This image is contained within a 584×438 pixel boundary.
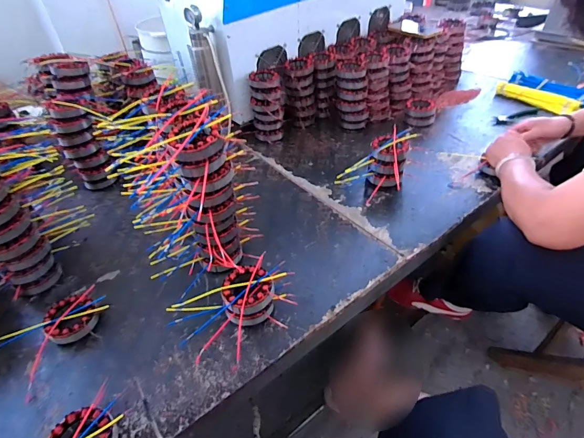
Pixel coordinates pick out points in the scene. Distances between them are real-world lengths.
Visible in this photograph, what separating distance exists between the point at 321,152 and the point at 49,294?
738mm

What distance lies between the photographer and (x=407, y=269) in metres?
0.73

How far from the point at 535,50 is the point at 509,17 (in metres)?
0.34

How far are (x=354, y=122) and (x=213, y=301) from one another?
0.69 m

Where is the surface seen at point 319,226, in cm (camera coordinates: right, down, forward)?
(5.9, 1.7, 78.7)

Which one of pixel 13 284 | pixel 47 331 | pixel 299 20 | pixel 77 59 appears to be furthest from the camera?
pixel 299 20

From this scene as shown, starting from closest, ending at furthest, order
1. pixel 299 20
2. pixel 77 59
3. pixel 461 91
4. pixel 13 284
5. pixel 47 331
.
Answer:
pixel 47 331
pixel 13 284
pixel 77 59
pixel 299 20
pixel 461 91

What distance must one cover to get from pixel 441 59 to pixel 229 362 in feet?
3.71

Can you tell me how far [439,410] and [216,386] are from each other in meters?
0.34

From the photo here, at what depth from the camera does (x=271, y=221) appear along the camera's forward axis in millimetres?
811

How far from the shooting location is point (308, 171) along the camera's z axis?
93.8 centimetres

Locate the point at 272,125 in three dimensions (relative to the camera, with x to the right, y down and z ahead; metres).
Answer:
(-0.057, -0.272, 1.033)

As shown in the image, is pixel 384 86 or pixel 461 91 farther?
pixel 461 91

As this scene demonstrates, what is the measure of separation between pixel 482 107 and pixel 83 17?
166.1 cm

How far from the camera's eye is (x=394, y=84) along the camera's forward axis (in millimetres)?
1105

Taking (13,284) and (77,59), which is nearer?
(13,284)

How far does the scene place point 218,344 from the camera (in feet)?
1.93

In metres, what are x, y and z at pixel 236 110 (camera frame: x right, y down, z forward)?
(-0.165, -0.320, 1.046)

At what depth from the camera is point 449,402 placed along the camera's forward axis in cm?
56.0

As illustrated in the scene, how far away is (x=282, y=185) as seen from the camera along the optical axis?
906mm

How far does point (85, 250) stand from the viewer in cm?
77.5

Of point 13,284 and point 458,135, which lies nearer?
point 13,284

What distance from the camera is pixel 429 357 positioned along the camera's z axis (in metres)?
1.12
